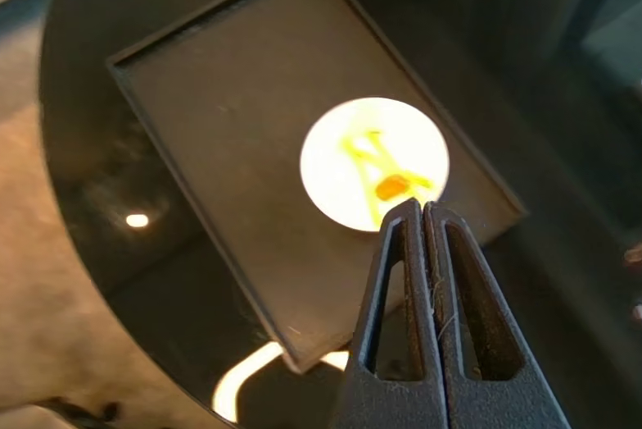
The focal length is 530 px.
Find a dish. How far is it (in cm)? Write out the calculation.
Position in the image: (374, 161)
Edges: (308, 195), (434, 125)
Size in pixels = sqrt((434 - 308)^2 + (195 - 125)^2) = 144 px
True size ≈ 12.2 cm
Distance from the camera = focal length * true size / size in pixels = 530 * 12.2 / 144 = 44.9 cm
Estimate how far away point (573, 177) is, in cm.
48.0
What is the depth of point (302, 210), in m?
0.474
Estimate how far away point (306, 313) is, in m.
0.450
